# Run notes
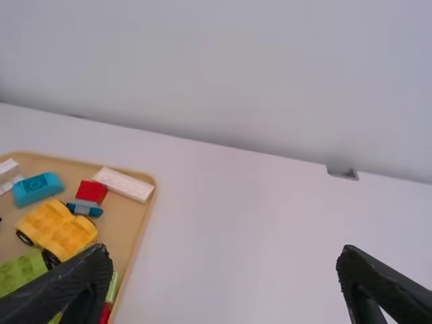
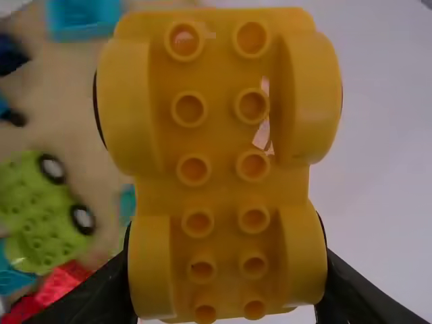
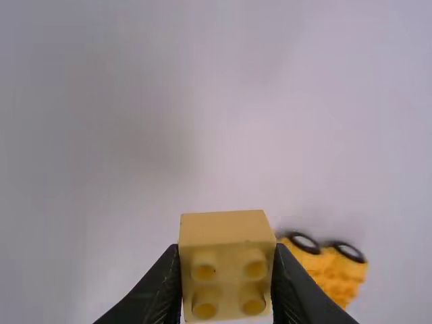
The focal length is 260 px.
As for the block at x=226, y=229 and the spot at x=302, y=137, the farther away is the spot at x=302, y=137.
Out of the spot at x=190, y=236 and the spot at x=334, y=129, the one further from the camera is the spot at x=334, y=129.
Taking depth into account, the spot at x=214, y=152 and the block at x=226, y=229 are 10 centimetres apart.
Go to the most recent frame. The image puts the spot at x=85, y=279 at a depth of 20 centimetres.
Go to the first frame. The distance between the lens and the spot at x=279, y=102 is 50 centimetres.
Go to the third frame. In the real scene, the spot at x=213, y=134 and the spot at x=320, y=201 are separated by 11 centimetres, point to point.
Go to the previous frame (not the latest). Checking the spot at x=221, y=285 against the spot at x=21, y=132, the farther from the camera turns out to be the spot at x=21, y=132.
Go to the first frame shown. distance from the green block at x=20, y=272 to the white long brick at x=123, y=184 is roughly 17 centimetres
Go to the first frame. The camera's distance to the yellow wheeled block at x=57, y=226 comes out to 34 centimetres.
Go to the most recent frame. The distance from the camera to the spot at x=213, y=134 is 19 centimetres.
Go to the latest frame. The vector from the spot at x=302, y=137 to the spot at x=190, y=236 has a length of 14 centimetres.
